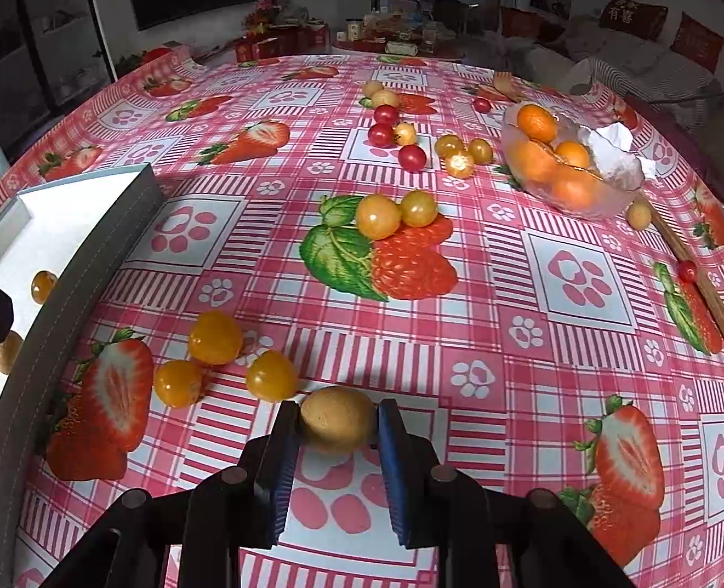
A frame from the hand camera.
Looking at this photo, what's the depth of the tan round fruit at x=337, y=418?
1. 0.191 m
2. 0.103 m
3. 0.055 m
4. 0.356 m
2. 0.103 m
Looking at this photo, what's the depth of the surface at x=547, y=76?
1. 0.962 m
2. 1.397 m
2. 1.397 m
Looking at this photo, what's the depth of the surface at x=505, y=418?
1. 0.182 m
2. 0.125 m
2. 0.125 m
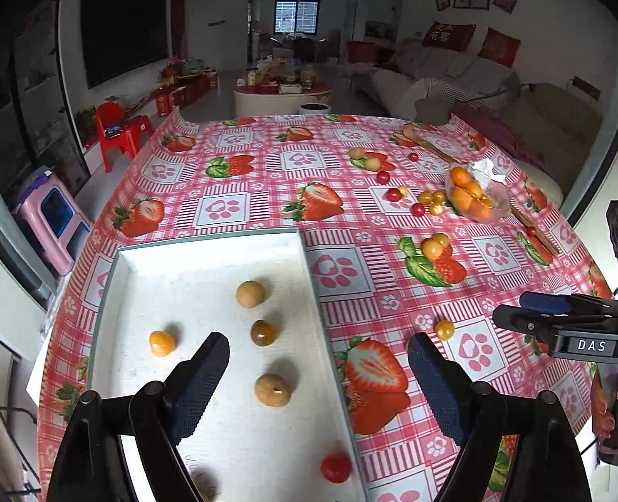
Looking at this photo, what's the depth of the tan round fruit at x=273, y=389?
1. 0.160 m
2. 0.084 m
1. 0.160 m
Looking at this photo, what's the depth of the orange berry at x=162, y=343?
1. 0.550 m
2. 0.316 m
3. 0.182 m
3. 0.182 m
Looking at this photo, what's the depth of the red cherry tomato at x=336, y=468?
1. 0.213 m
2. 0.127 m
2. 0.127 m
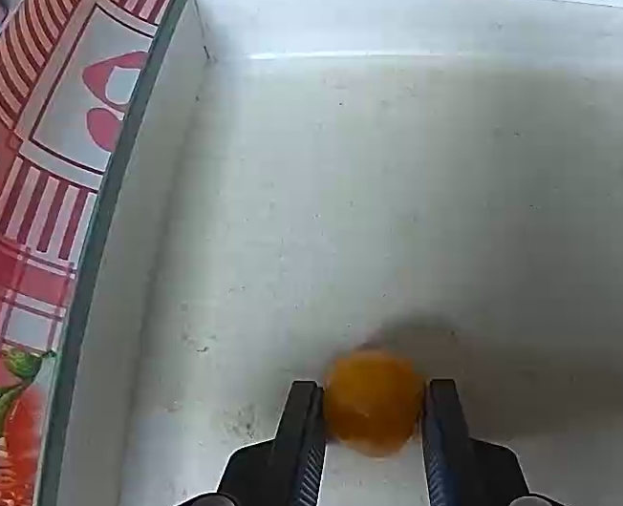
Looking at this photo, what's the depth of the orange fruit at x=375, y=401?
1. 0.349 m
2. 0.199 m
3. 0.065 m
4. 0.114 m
4. 0.114 m
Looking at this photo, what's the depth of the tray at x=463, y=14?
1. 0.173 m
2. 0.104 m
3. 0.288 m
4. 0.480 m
1. 0.173 m
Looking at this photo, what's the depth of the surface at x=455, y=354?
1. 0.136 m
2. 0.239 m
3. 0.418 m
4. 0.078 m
1. 0.136 m
